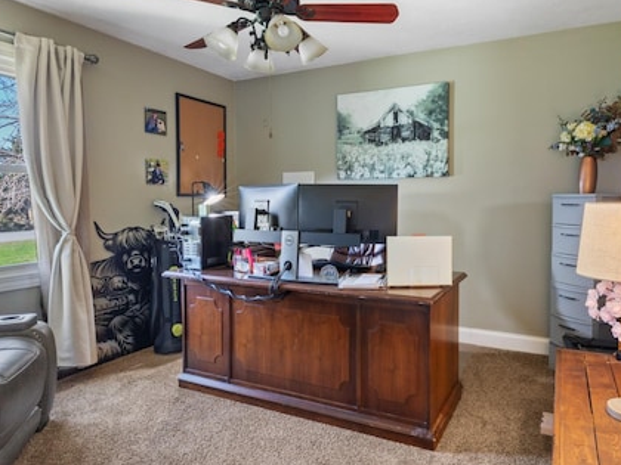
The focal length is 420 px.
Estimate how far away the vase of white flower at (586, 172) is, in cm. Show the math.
Endpoints: (589, 155), (587, 194)
True span ≈ 27.5 cm
Span in the image = √((589 − 587)² + (194 − 155)²) = 39 px
Distance = focal length × true span ÷ span in the image = 420 × 27.5 ÷ 39 = 296.2 cm
